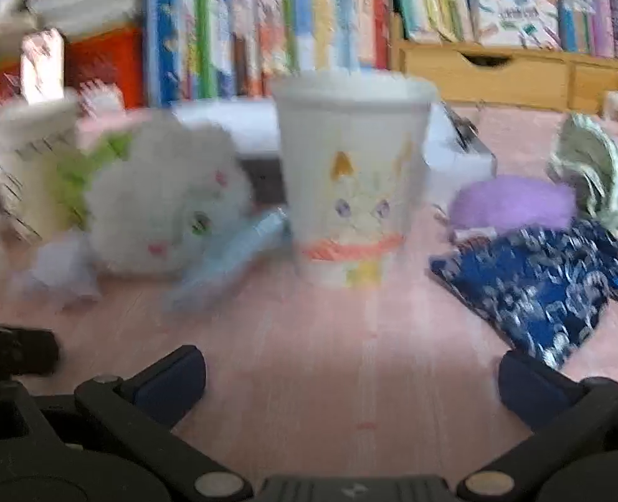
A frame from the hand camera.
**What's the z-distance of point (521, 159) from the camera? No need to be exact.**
366mm.

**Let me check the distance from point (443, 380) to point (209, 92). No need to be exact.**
608mm.

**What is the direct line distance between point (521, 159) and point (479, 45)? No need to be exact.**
275mm.

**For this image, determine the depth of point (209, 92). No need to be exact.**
657mm.

